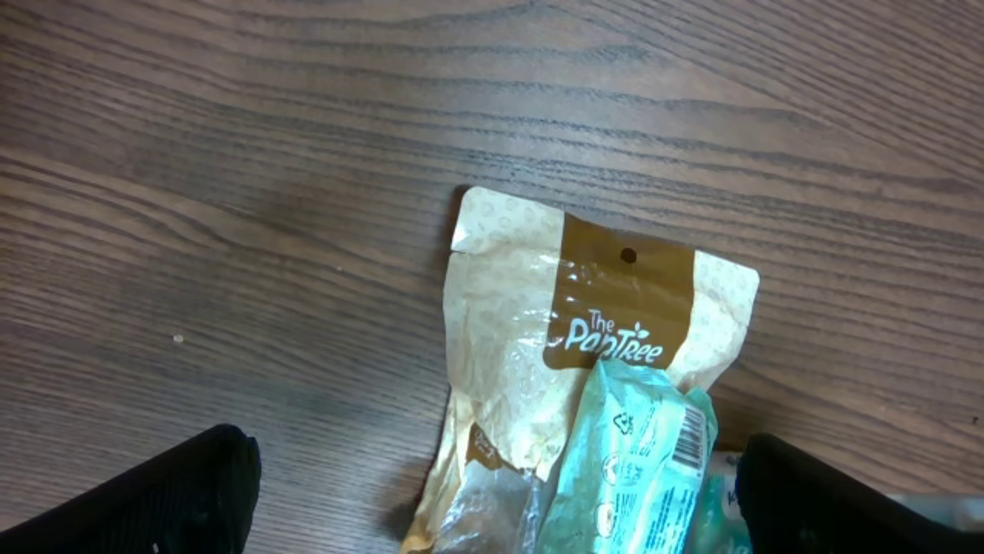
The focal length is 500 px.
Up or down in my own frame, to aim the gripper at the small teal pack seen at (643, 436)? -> Down.
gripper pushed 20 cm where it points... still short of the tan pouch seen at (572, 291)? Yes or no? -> No.
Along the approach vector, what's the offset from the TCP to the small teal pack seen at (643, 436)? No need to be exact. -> About 8 cm.
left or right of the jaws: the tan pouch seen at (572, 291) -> Right.
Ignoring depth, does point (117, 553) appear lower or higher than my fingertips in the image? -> Lower.
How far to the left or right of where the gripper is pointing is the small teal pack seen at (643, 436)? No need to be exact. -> 6 cm right.
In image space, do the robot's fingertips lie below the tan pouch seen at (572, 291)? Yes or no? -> Yes.
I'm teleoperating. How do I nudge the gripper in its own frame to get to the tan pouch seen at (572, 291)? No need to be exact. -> 3 cm right, then 2 cm down, then 11 cm forward.
